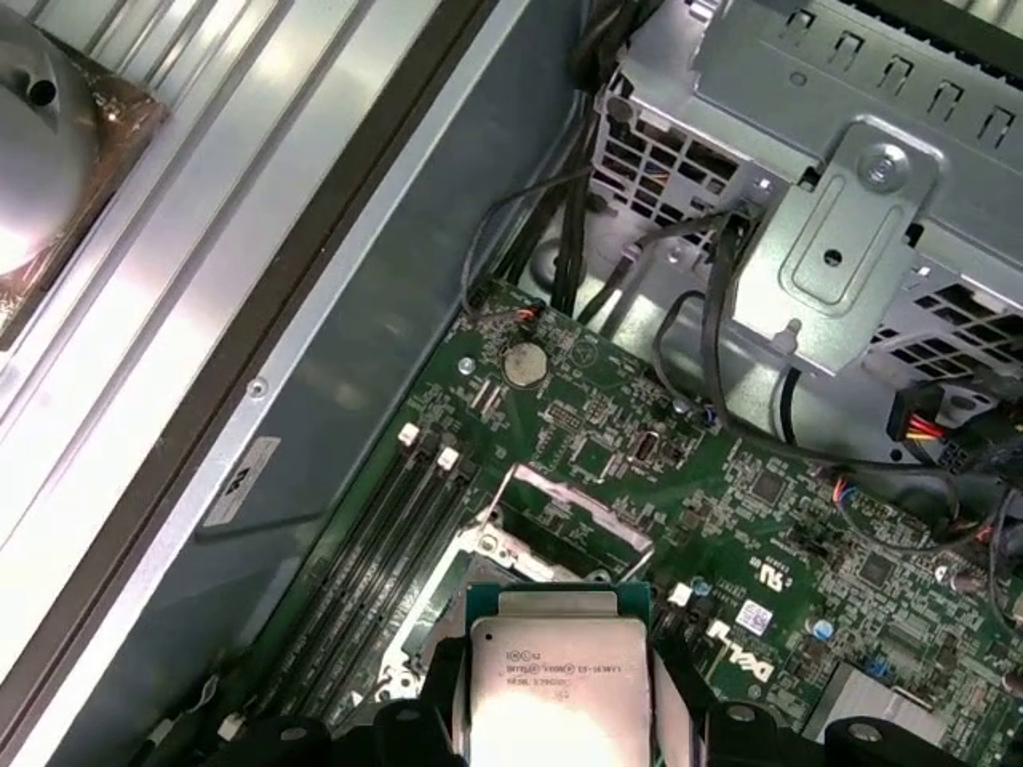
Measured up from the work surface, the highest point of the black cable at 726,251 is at 3.6 in.
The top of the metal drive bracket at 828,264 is 3.9 in above the work surface.
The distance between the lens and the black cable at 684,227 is 11.2 in.
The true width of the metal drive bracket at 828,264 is 1.9 in.
